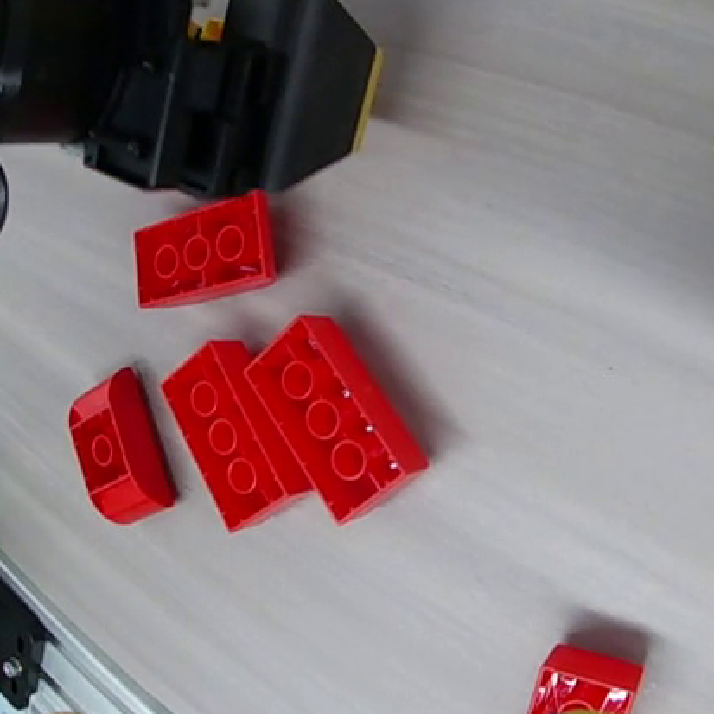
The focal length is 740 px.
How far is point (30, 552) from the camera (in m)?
0.370
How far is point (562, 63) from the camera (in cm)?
21.4
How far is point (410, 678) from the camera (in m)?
0.253
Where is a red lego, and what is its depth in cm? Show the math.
Position in the image: (357, 450)
Opposite edges: (280, 336), (386, 494)
Apparent size = √((386 - 280)² + (494 - 336)²) = 190 px
Real size ≈ 6.3 cm
Distance from the camera = focal length · real size / apparent size = 740 · 6.3 / 190 = 24.5 cm
